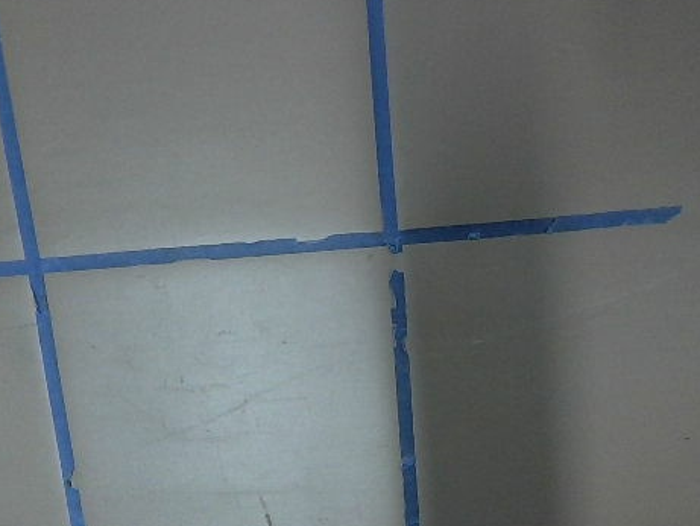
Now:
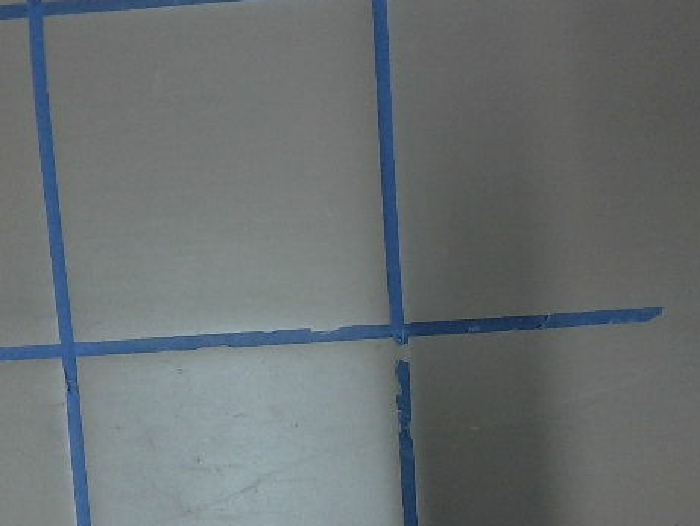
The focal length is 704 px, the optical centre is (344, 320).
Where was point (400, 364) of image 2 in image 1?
[394, 274]
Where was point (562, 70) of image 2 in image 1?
out of view
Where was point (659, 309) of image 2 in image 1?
[678, 208]
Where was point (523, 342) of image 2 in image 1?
[528, 248]
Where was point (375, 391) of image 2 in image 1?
[368, 304]
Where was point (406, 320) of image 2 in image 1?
[400, 226]
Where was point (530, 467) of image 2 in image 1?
[534, 381]
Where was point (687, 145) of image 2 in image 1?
out of view
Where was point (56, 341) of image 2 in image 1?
[21, 257]
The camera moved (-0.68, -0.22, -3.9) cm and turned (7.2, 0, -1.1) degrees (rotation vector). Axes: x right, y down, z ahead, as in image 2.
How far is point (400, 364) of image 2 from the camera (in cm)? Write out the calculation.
Same point in image 1: (394, 274)
Lens distortion: small
Corrected for the turn = (394, 274) rotated by (-7.2, 0, 1.1) degrees = (394, 364)
Shift in x = 394 - 400 = -6 px, too small to triangulate
Depth by eye ≈ 50.7 cm
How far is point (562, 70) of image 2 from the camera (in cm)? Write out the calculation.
Same point in image 1: out of view, so can't triangulate
Depth by eye ≈ 48.7 cm
